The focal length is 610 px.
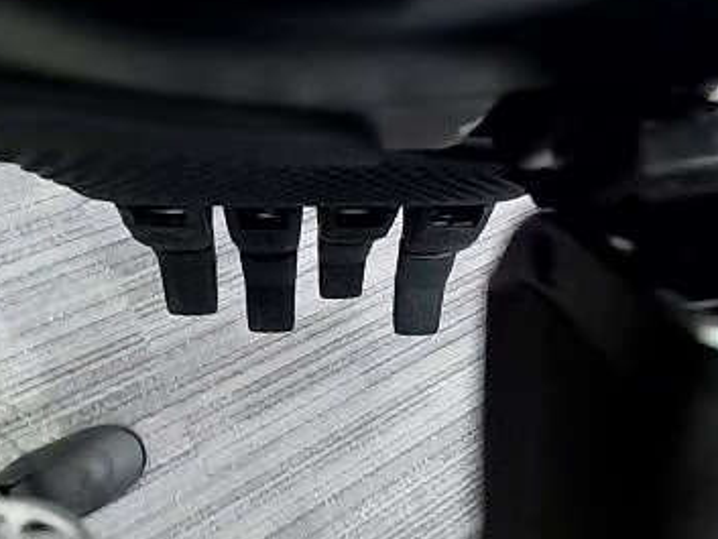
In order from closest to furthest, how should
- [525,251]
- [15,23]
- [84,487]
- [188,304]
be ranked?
[15,23], [525,251], [188,304], [84,487]

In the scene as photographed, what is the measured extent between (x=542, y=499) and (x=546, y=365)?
0.080ft

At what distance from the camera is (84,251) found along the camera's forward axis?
0.578 meters

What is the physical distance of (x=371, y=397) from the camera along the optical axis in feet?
2.181

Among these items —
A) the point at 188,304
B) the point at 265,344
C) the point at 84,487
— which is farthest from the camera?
the point at 265,344

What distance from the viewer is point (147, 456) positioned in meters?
0.577

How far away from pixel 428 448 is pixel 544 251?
0.620m

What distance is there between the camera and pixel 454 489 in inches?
27.26

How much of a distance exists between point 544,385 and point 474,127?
4.9cm

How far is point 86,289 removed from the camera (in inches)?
22.64

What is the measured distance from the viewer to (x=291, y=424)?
2.067ft

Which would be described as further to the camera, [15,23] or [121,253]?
[121,253]

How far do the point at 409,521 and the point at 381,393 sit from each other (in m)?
0.141

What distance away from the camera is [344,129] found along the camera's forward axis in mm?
70

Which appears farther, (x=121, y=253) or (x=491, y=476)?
(x=121, y=253)

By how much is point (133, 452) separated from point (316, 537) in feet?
0.678

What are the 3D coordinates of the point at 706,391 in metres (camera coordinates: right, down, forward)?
(0.043, 0.015, 0.078)

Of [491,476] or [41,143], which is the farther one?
[491,476]

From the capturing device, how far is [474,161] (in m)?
0.086

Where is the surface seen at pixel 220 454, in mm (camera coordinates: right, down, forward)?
(-136, 181, 601)

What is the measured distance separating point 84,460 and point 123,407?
0.198 feet

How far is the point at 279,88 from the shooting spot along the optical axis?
2.46 inches

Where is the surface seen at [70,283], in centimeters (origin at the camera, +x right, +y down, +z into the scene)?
(-27.1, 1.3, 57.1)
